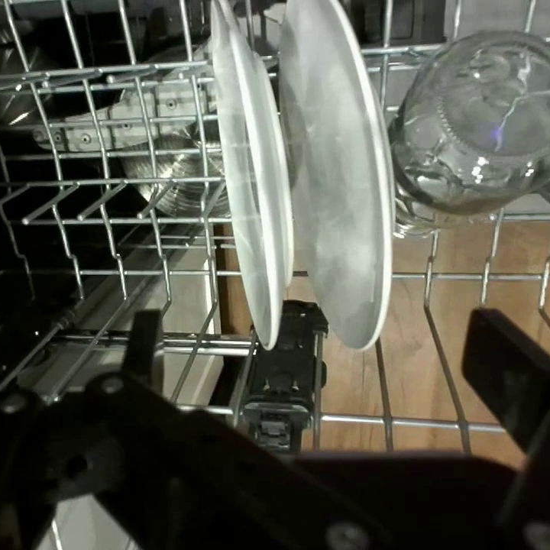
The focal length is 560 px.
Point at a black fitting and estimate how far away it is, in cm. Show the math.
Position in the image: (284, 389)
Endpoints: (247, 364), (322, 385)
Size in the image = √((322 - 247)² + (385 - 364)²) = 78 px
True size ≈ 5.4 cm
Distance from the camera = focal length × true size / size in the image = 560 × 5.4 / 78 = 38.8 cm
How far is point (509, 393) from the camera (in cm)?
13.6
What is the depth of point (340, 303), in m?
0.336
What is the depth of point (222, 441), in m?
0.090
